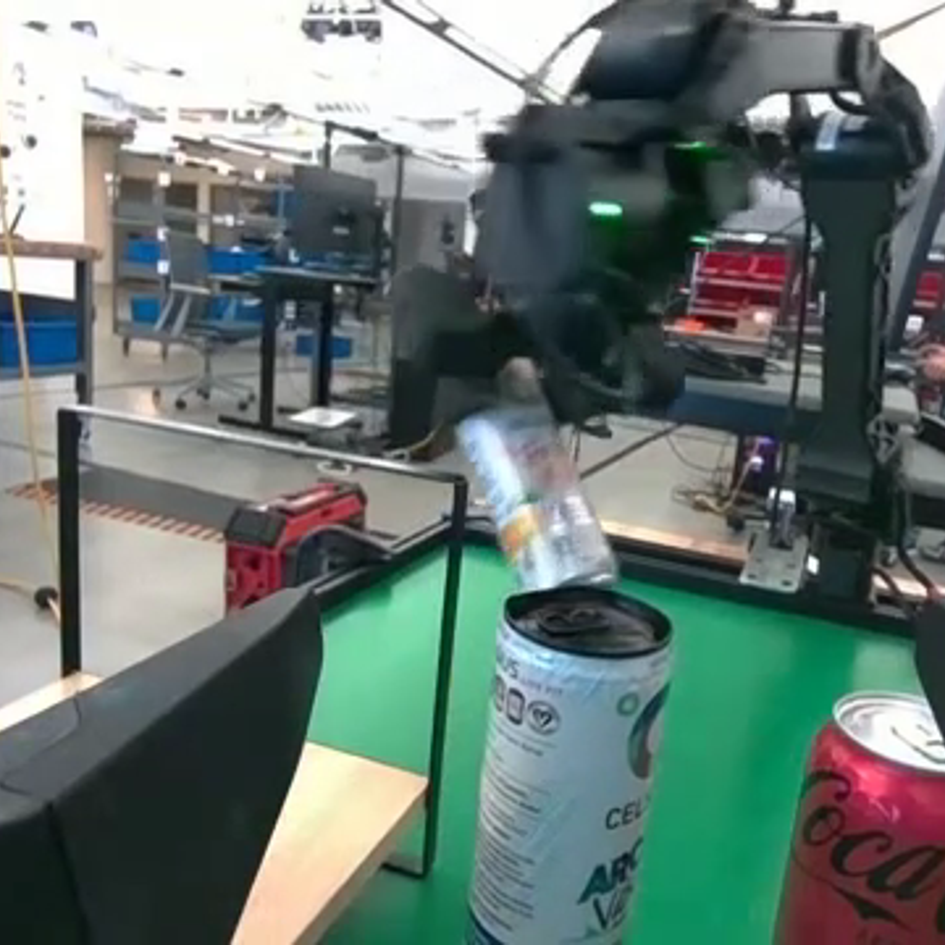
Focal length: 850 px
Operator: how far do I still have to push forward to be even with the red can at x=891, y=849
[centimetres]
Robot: ~11.2 cm.
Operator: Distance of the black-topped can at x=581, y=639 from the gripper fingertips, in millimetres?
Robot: ~149 mm.
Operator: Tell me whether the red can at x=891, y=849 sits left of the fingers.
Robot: Nope.
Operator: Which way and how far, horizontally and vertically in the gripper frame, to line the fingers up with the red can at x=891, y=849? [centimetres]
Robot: 9.7 cm right, then 14.2 cm down.
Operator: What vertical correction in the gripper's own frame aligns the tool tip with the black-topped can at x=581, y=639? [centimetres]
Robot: 7.6 cm down.
